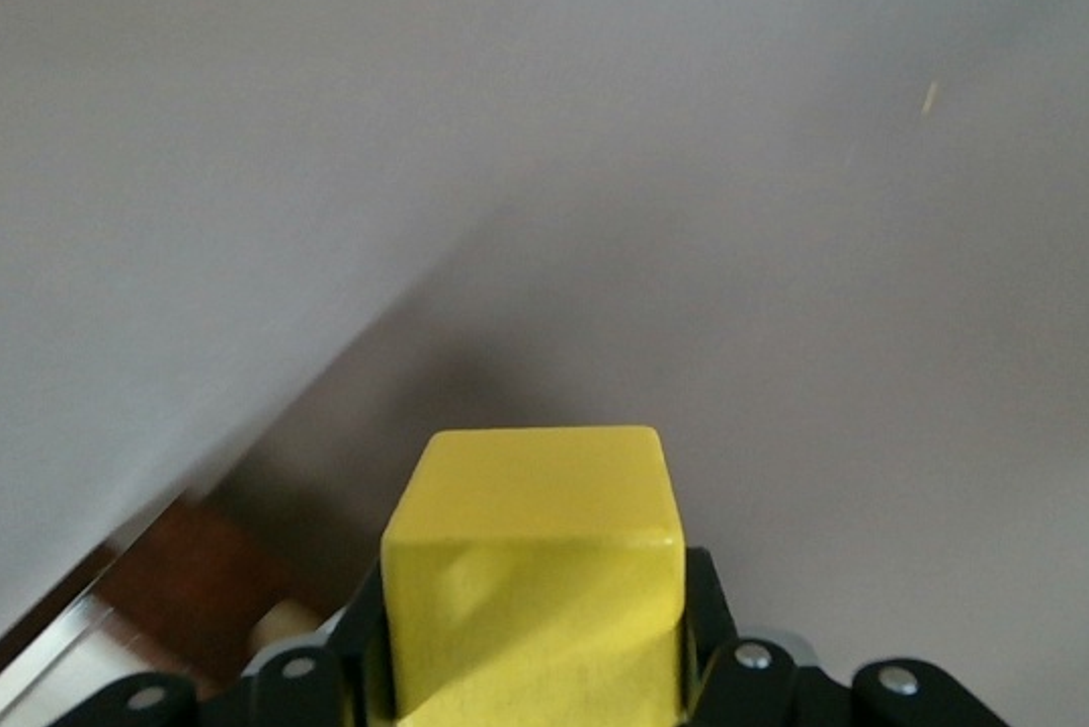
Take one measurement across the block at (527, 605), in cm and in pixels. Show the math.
True size ≈ 4.8 cm
Opposite edges: (389, 605), (683, 605)
Size in the image = 683 − 389 = 294 px
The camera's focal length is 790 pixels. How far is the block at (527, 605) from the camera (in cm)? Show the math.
Depth = focal length × true size ÷ size in the image = 790 × 4.8 ÷ 294 = 12.9 cm
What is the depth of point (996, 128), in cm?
38.4
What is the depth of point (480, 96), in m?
0.381
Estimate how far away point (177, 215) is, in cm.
40.0
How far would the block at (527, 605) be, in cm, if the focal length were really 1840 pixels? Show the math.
Depth = focal length × true size ÷ size in the image = 1840 × 4.8 ÷ 294 = 30.0 cm
